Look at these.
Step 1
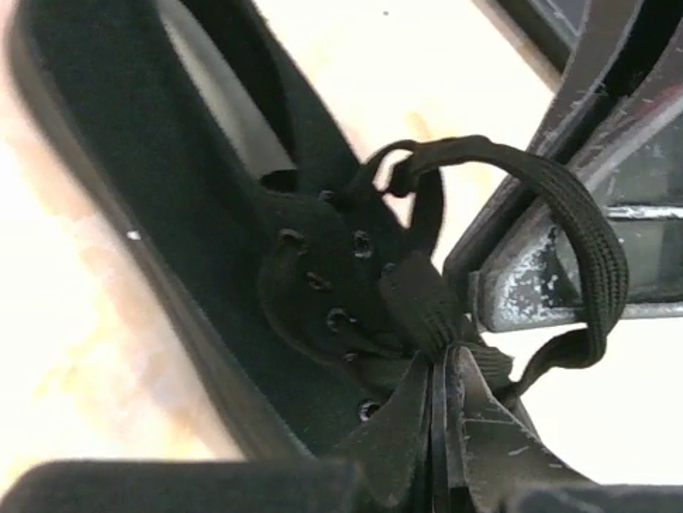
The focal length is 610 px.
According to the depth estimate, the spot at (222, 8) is 182 mm from the camera.
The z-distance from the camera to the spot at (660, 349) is 332 mm.
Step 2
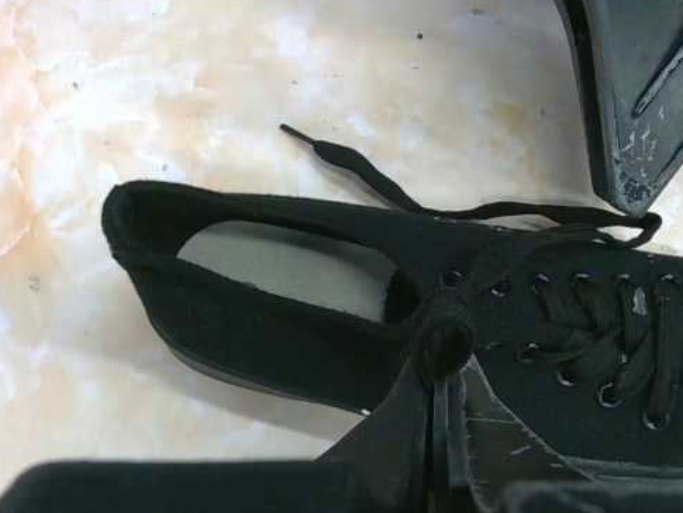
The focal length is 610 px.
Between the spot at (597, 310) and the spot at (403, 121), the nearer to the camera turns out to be the spot at (597, 310).
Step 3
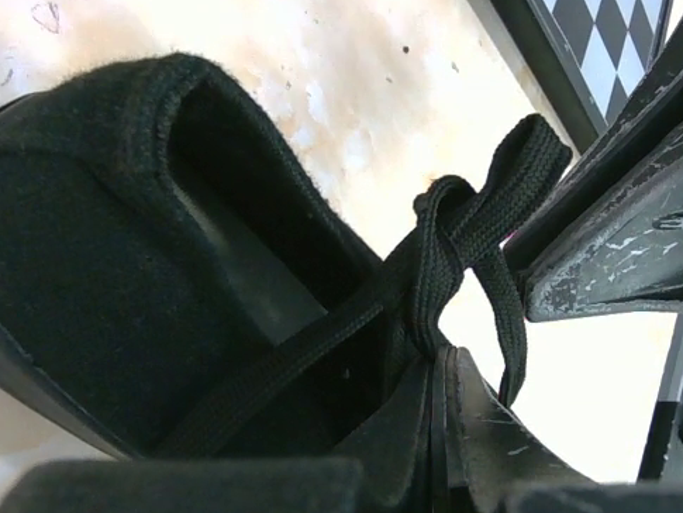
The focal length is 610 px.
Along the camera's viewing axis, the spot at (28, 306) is 111 mm out.
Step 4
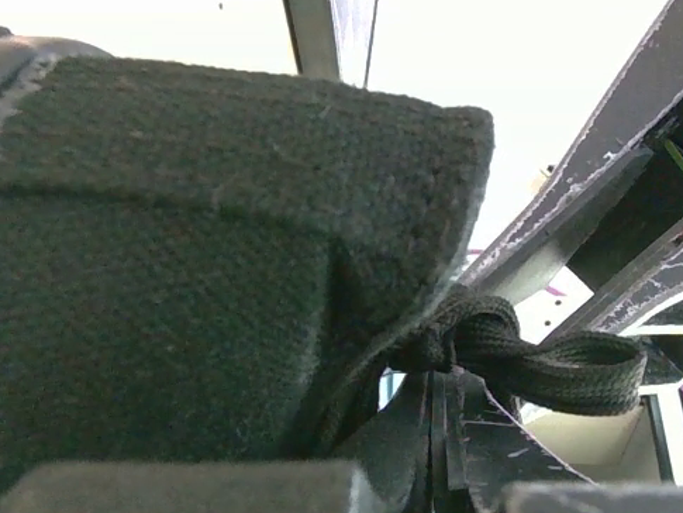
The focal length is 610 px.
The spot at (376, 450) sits 86 mm from the camera.
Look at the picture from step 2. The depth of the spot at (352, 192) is 262 mm.
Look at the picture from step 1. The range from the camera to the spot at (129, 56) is 175 mm.
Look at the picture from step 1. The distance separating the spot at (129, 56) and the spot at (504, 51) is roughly 211 mm.
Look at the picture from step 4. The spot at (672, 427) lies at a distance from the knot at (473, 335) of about 5090 mm.
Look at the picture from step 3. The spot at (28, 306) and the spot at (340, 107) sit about 128 mm from each other.
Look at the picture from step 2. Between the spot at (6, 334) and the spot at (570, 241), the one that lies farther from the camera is the spot at (6, 334).
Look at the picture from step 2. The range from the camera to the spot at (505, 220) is 255 mm.
